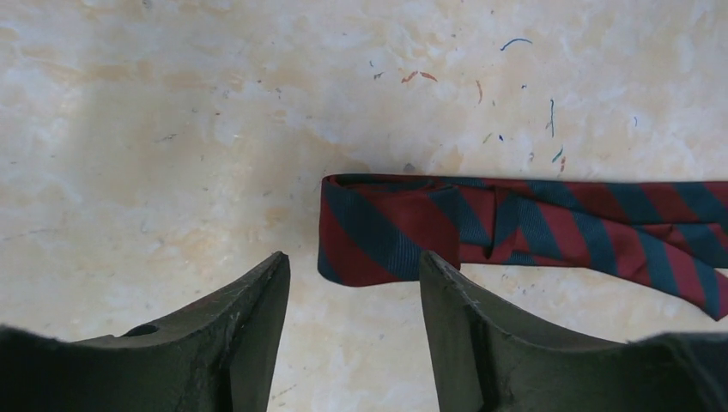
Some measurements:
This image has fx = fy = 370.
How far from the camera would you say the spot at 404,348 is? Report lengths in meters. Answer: Somewhere near 0.250 m.
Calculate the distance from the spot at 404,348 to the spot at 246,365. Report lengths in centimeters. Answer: About 17.6 cm apart.
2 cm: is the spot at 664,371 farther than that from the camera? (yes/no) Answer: yes
